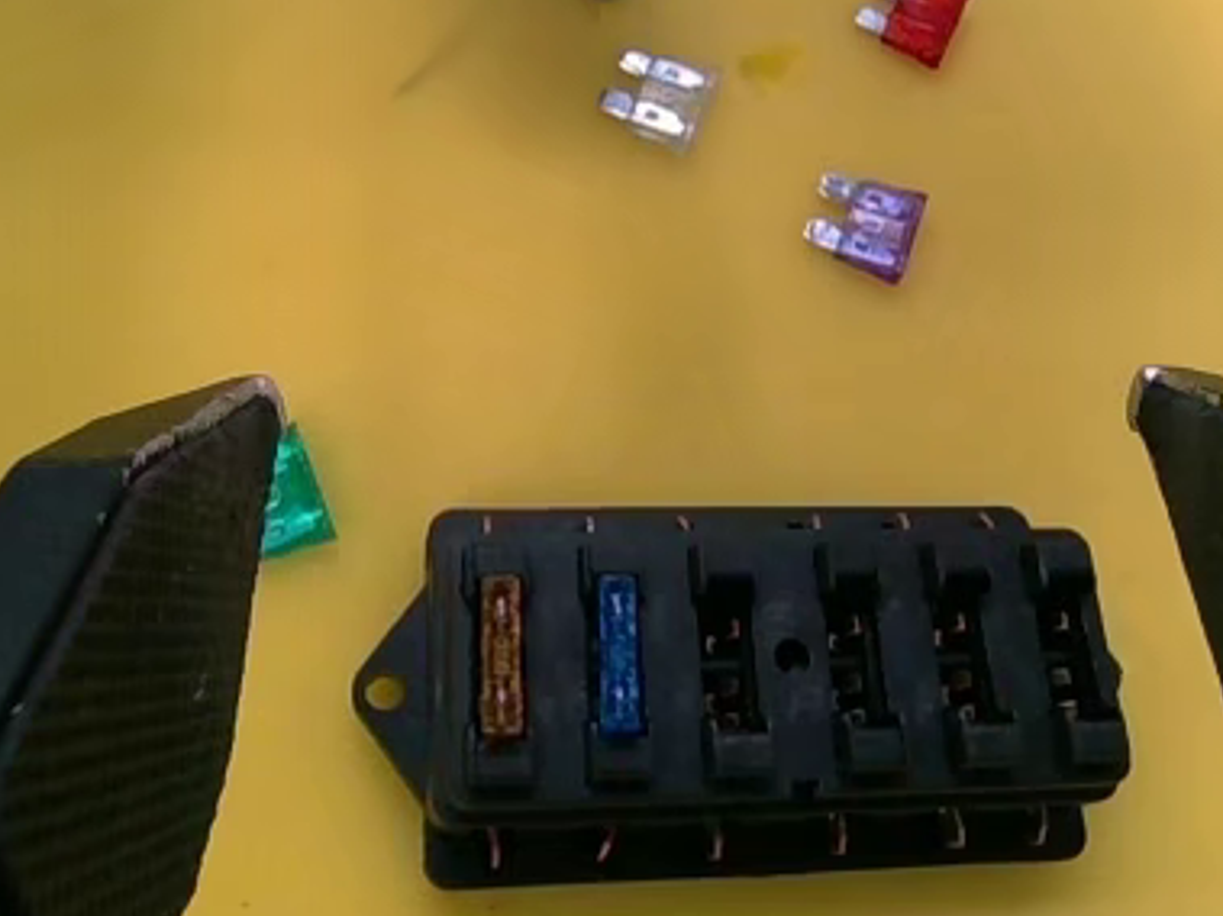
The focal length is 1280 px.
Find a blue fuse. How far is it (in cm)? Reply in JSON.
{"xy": [617, 643], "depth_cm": 15.9}
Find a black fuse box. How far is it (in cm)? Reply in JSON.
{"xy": [740, 691], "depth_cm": 16.5}
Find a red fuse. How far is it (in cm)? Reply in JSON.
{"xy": [505, 701], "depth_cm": 15.4}
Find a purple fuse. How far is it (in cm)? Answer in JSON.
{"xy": [876, 233], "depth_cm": 22.1}
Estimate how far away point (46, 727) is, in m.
0.062
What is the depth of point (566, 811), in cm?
15.5
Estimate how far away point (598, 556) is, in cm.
16.7
